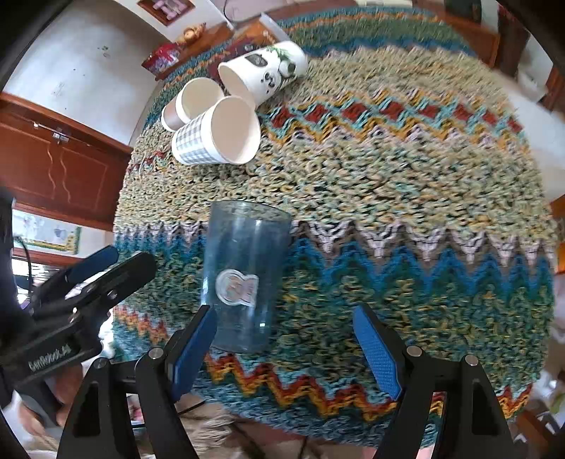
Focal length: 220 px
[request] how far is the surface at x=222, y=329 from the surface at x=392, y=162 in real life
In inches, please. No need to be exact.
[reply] Roughly 8 inches.
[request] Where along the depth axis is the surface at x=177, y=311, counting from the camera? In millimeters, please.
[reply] Roughly 238 millimeters.
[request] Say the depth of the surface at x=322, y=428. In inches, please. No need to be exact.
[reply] Roughly 6 inches.
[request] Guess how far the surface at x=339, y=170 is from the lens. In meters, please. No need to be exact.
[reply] Roughly 0.18 meters.
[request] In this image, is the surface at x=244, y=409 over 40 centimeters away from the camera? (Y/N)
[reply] N.
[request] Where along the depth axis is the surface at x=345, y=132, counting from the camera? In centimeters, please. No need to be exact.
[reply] Roughly 19 centimeters.
